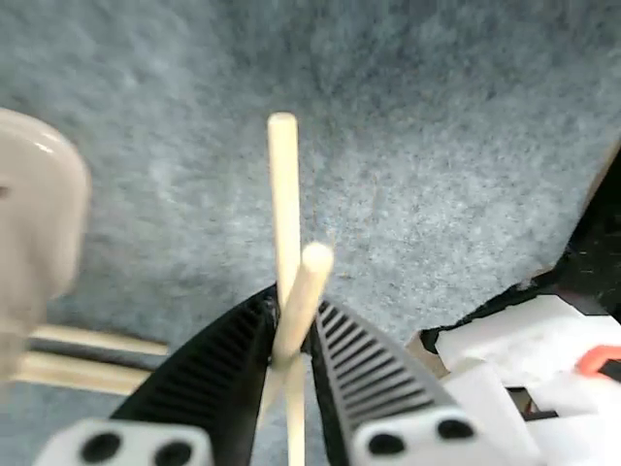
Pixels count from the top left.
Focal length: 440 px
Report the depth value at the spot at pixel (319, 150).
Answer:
approximately 148mm
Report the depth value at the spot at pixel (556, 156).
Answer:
approximately 157mm
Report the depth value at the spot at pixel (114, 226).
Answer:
approximately 159mm
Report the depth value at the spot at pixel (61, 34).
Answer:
approximately 122mm
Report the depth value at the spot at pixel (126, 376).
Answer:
approximately 201mm
